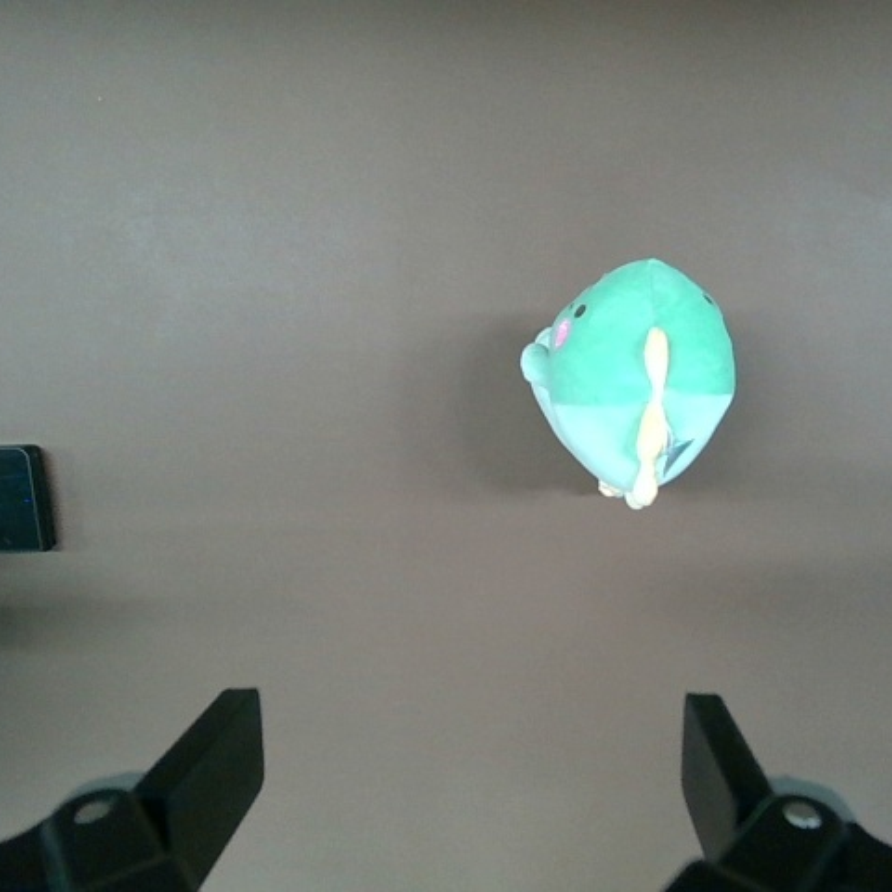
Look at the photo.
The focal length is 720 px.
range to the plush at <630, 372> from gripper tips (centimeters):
23.2
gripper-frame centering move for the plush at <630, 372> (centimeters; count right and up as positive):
(6.5, 7.4)
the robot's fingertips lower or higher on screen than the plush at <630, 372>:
lower
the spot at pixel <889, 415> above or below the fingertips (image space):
above
